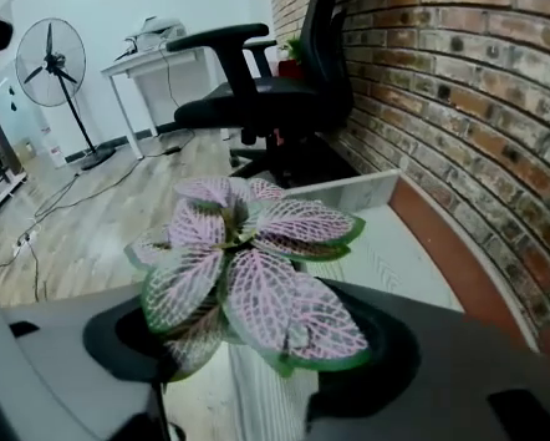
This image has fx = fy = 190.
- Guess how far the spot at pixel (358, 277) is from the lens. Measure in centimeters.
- 23.4 centimeters
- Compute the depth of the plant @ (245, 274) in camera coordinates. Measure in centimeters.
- 8.6 centimeters
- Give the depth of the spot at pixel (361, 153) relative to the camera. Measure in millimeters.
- 725 millimeters
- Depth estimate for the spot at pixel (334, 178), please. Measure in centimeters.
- 88.5 centimeters
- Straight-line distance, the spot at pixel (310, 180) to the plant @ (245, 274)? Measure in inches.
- 33.9 inches
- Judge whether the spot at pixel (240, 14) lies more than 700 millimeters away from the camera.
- yes
